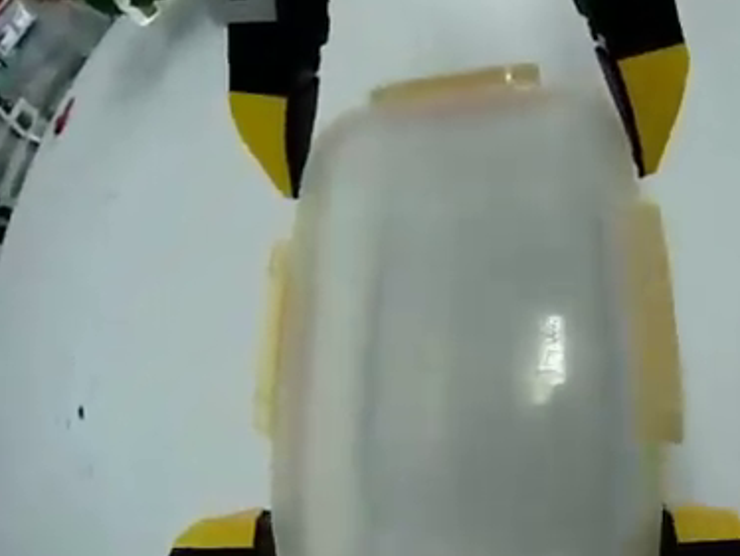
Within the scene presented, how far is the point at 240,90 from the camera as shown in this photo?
11.6 centimetres

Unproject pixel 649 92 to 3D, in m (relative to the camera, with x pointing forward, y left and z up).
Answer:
(0.087, -0.072, 0.054)

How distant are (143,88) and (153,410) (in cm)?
41.1

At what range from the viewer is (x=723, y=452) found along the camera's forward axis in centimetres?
11.2

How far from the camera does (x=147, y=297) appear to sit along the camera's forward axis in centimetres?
28.1

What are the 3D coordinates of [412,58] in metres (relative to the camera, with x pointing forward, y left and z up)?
(0.251, -0.021, 0.145)

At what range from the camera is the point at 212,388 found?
226 millimetres

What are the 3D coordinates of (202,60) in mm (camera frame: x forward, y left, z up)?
(387, 192, 234)

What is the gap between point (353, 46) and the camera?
0.923 feet

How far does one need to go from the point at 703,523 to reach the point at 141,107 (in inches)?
22.31

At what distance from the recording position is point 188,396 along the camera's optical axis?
233 mm

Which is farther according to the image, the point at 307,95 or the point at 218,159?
the point at 218,159

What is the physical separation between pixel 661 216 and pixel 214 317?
0.245m

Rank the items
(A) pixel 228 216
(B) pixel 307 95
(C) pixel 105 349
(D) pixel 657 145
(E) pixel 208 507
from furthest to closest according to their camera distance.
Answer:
(C) pixel 105 349 > (A) pixel 228 216 > (E) pixel 208 507 > (B) pixel 307 95 > (D) pixel 657 145

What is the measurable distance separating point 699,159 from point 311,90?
0.181m

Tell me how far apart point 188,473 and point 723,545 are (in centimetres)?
25.6

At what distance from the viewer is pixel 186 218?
0.287 meters

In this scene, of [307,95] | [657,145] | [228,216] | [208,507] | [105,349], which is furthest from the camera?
[105,349]

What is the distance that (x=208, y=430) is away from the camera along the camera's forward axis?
0.219 m

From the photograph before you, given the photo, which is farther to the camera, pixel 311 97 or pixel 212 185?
pixel 212 185

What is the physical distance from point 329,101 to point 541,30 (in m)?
0.145

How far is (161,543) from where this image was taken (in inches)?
8.39

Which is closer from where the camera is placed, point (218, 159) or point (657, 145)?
point (657, 145)
